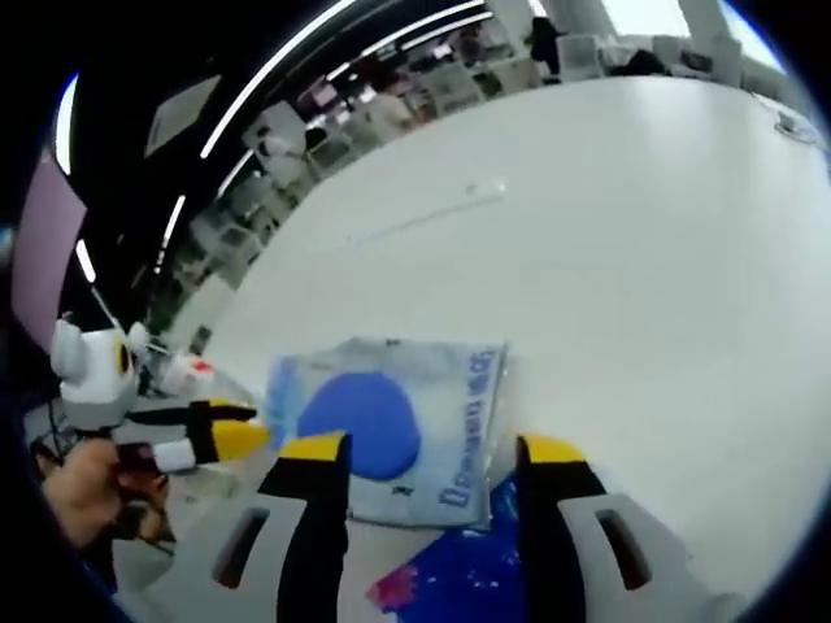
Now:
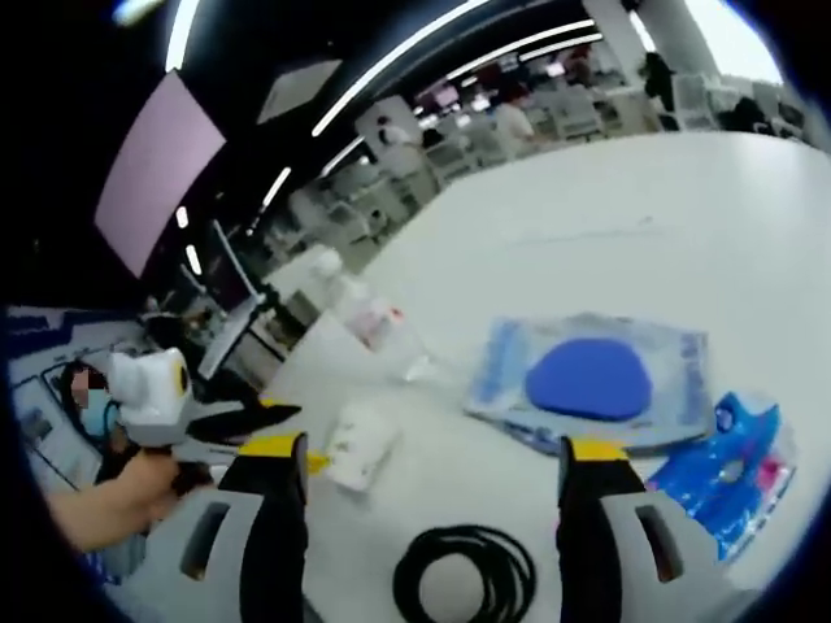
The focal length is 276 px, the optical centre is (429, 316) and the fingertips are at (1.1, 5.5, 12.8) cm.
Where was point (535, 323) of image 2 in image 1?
[309, 360]
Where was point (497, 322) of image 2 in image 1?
[276, 363]
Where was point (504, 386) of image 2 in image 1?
[286, 431]
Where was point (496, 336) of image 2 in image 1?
[274, 381]
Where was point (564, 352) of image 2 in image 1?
[330, 393]
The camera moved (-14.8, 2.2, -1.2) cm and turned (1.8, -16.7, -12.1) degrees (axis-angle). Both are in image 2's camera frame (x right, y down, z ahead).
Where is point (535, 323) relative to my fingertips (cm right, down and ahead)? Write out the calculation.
Same point in image 1: (309, 360)
Lens distortion: too large to triangulate
Estimated depth ~ 26.0 cm
Right of the camera ~ 10.6 cm
Down from the camera ~ 0.7 cm
Offset = (right, down, depth) - fingertips = (10.6, 0.7, 26.0) - (1.1, 5.5, 12.8) = (9.5, -4.8, 13.2) cm
Would closing now pinch that exact spot? no
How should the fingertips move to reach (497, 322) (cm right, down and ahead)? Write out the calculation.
Same point in image 1: (276, 363)
Lens distortion: too large to triangulate
Estimated depth ~ 27.8 cm
Right of the camera ~ 7.1 cm
Down from the camera ~ 0.6 cm
Offset = (right, down, depth) - fingertips = (7.1, 0.6, 27.8) - (1.1, 5.5, 12.8) = (6.0, -4.9, 15.0) cm
Would closing now pinch that exact spot? no
